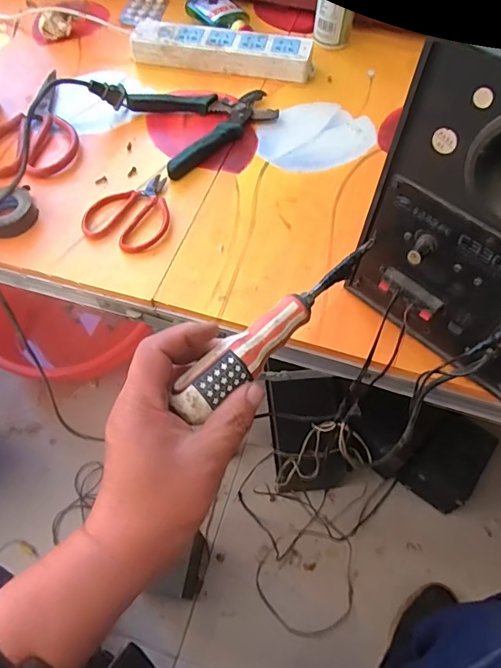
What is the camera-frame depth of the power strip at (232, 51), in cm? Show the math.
Edge pixels: (129, 40), (312, 61)
True span across the view ≈ 23.5 cm
Span in the image = √((312 - 129)² + (61 - 40)²) = 184 px
Focal length ≈ 460 px
Depth = focal length × true span / span in the image = 460 × 23.5 / 184 = 58.8 cm
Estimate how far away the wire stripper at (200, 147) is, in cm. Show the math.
Edge pixels: (132, 109), (278, 110)
True span across the view ≈ 17.1 cm
Span in the image = √((278 - 132)² + (110 - 109)²) = 146 px
Depth = focal length × true span / span in the image = 460 × 17.1 / 146 = 53.9 cm
